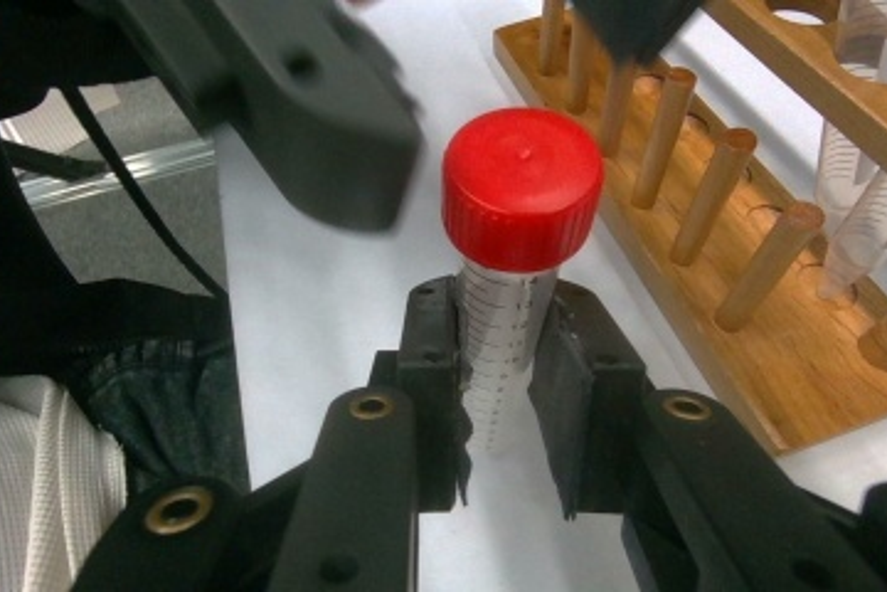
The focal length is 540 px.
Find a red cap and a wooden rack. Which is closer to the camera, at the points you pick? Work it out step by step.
Red cap: pixel (521, 161), depth ≈ 5.6 cm
Wooden rack: pixel (789, 373), depth ≈ 17.3 cm
Compare the depths: 5.6 < 17.3
Closer to the camera: red cap
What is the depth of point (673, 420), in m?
0.067
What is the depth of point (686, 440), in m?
0.063
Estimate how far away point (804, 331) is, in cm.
18.1
